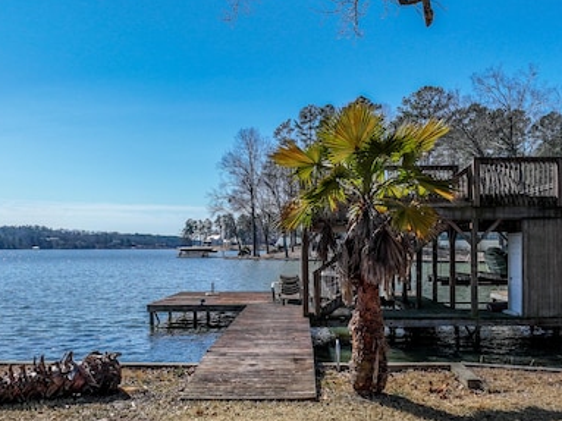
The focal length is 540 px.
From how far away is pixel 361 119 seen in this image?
6881mm

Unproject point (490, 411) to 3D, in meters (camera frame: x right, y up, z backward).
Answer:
(2.61, -2.51, -6.43)

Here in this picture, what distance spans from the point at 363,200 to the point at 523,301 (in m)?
7.68

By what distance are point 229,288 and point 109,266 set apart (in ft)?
135

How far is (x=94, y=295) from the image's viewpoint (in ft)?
99.2

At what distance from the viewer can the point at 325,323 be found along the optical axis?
1397cm

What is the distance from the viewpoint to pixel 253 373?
854cm

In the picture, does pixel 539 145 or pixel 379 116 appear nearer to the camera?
pixel 379 116

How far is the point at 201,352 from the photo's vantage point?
14.4 m

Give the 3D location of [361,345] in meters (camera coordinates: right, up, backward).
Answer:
(1.12, -1.87, -7.29)

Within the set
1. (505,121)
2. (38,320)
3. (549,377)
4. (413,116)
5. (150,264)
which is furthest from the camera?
(150,264)

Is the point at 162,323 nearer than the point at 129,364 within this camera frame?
No

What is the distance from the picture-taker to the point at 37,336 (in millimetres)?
17143

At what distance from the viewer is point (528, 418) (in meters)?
6.08

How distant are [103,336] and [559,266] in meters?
13.3

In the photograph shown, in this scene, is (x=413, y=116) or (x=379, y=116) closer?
(x=379, y=116)

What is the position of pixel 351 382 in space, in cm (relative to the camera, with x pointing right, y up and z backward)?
(103, -251, -765)

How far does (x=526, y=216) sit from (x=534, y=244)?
2.39 ft

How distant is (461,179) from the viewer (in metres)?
13.3

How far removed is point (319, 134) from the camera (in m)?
7.27

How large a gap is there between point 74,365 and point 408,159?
5.47m

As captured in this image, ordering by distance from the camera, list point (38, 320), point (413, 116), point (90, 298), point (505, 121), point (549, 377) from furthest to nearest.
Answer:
point (413, 116) → point (505, 121) → point (90, 298) → point (38, 320) → point (549, 377)

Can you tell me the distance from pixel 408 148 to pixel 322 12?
8.28ft
